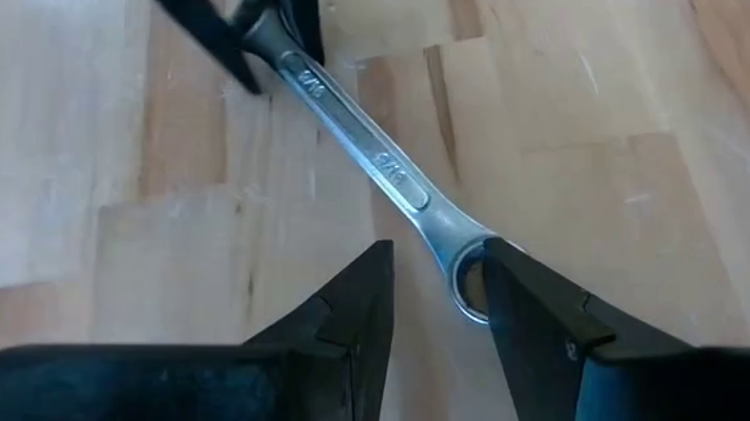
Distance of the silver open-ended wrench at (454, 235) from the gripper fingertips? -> 1.2 cm.
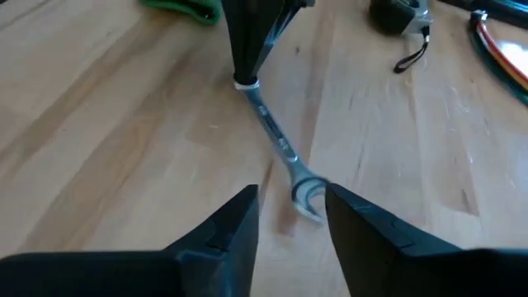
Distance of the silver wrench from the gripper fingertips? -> 7.2 cm.
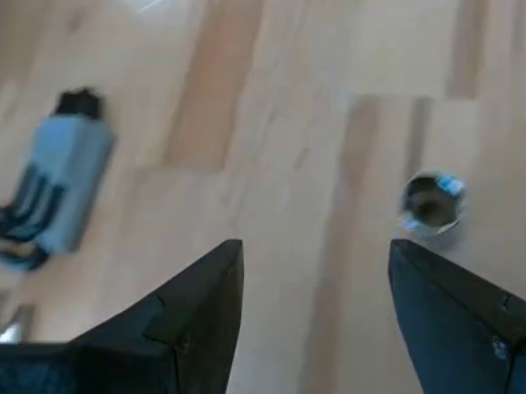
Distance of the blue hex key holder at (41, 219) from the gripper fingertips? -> 12.8 cm.
